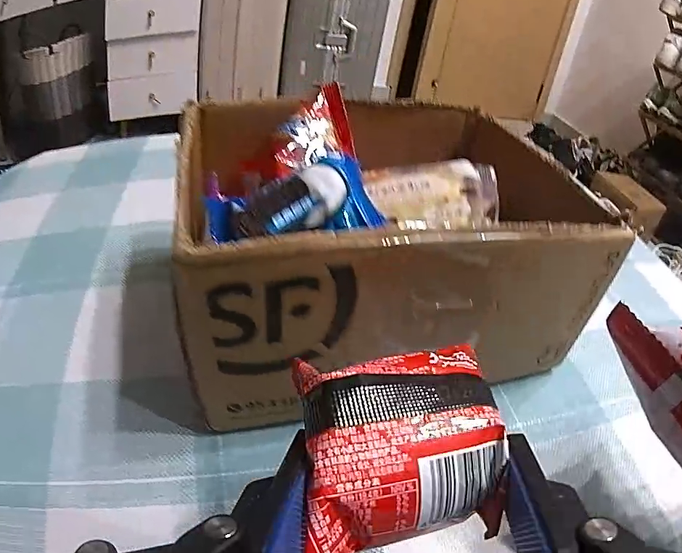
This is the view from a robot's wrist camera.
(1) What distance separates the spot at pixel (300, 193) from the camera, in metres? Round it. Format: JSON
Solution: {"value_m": 0.22}
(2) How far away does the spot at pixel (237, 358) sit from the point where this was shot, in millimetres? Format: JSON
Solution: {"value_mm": 202}
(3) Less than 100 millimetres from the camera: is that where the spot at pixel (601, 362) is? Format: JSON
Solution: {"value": false}
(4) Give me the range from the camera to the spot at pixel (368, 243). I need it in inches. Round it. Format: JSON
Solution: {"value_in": 7}
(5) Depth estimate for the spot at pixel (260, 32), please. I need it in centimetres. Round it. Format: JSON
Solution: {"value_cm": 168}
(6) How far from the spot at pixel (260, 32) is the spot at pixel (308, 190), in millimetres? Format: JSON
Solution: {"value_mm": 1804}
